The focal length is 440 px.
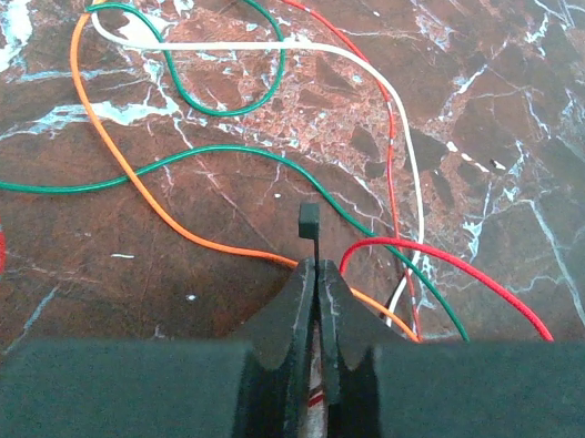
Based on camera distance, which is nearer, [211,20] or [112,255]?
[112,255]

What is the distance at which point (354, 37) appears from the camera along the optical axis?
213 millimetres

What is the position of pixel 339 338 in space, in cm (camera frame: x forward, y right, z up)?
(8.2, 0.9, -2.3)

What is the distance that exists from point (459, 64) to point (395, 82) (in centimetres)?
5.6

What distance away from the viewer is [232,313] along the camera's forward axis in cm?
13.8

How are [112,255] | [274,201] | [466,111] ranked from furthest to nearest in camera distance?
[466,111], [274,201], [112,255]

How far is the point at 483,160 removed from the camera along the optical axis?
218 millimetres

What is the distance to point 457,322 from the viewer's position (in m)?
0.17

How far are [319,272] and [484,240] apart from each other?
0.10m

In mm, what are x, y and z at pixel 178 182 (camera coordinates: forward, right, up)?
(148, -38, 12)

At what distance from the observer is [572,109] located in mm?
276

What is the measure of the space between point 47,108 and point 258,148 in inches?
2.74

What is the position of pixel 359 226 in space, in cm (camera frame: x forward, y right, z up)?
(16.8, 2.6, -0.3)

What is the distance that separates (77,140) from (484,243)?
0.17 m

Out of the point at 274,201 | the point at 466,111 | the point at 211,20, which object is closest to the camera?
the point at 274,201

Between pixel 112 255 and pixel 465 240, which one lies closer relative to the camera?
pixel 112 255

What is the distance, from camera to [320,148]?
0.583 feet

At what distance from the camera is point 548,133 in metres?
0.25

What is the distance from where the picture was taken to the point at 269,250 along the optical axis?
15.2 centimetres

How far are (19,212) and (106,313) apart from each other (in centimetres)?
3.7

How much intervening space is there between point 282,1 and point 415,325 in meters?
0.16

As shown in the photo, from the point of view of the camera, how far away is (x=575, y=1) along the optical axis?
0.35m

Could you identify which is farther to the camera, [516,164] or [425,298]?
[516,164]
